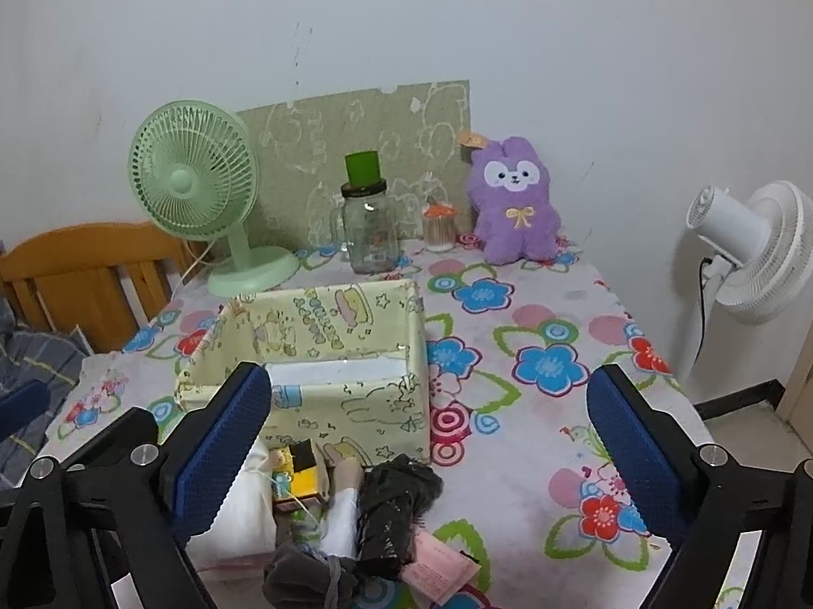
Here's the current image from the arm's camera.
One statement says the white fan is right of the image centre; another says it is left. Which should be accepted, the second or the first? The first
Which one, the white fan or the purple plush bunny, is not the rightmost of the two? The purple plush bunny
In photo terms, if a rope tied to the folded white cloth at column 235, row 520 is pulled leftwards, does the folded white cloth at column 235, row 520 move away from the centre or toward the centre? Away from the centre
